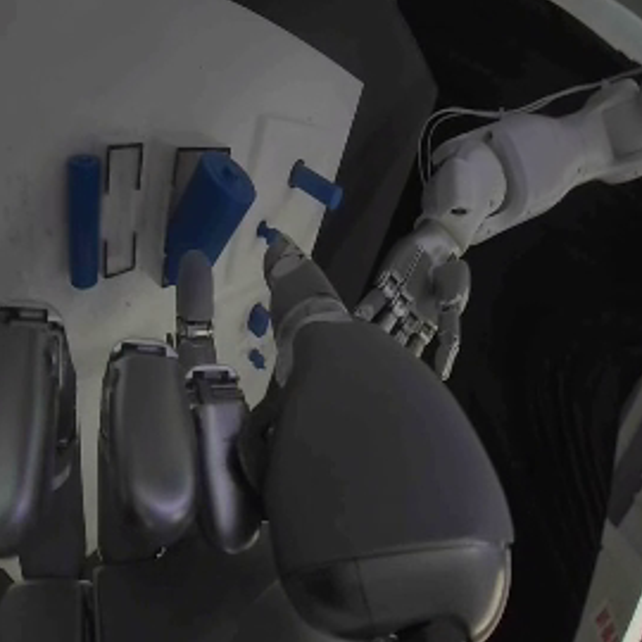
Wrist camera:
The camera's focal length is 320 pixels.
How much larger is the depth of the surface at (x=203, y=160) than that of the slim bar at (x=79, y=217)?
It's 3.8 centimeters farther away.

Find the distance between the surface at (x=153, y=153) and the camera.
Maybe 14.4 centimeters.

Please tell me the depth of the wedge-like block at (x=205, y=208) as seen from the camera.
It's roughly 15.5 centimeters from the lens.

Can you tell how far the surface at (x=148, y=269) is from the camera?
Maybe 17.6 centimeters.

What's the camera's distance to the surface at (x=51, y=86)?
Its depth is about 8.4 centimeters.

